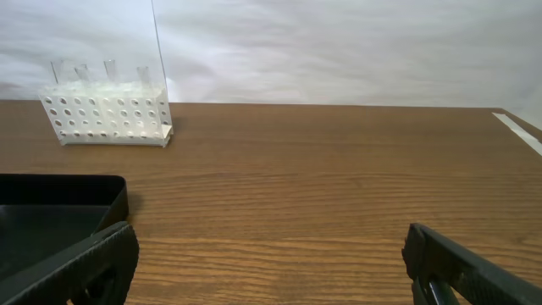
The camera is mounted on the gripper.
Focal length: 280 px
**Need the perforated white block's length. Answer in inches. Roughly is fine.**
8 inches

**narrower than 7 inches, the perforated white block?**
Yep

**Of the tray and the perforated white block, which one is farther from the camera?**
The perforated white block

